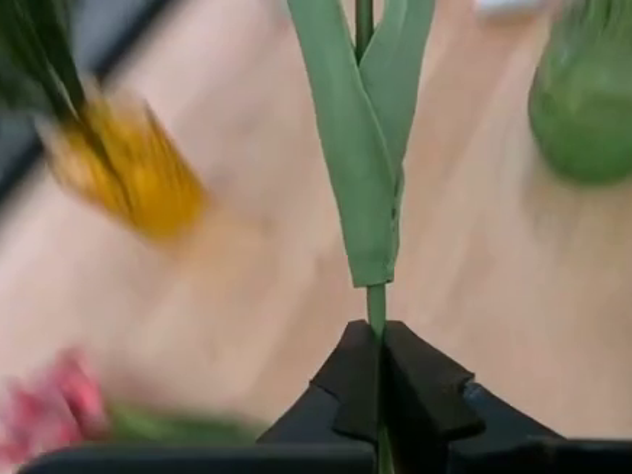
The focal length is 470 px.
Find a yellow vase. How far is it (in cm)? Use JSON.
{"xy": [119, 165], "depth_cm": 28.3}
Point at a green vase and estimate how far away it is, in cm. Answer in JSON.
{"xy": [619, 79], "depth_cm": 20.0}
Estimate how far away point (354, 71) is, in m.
0.097
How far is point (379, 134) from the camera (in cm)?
10.0
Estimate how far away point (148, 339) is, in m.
0.300
